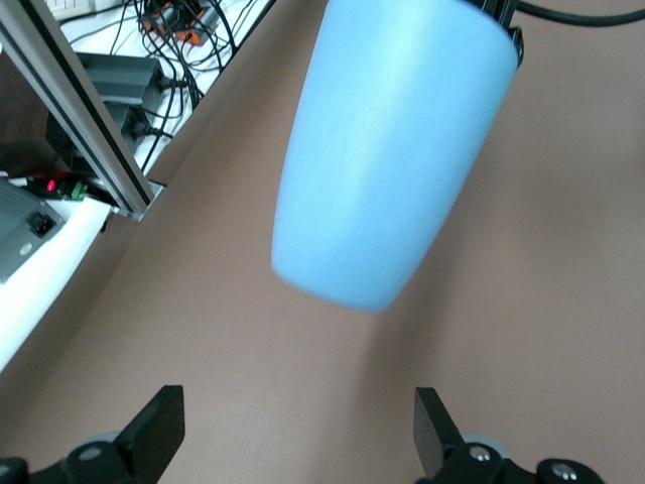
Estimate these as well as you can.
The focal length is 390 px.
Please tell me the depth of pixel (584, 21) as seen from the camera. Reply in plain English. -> In camera coordinates, pixel (584, 21) has a depth of 227 millimetres.
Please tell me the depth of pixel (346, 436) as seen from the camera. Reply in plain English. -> In camera coordinates, pixel (346, 436) has a depth of 466 millimetres.
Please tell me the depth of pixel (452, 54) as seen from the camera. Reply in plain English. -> In camera coordinates, pixel (452, 54) has a depth of 136 millimetres.
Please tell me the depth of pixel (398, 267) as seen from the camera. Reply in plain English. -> In camera coordinates, pixel (398, 267) has a depth of 172 millimetres.
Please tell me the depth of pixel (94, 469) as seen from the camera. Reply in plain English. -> In camera coordinates, pixel (94, 469) has a depth of 97 millimetres.
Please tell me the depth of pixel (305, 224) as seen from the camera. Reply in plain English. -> In camera coordinates, pixel (305, 224) has a depth of 165 millimetres.
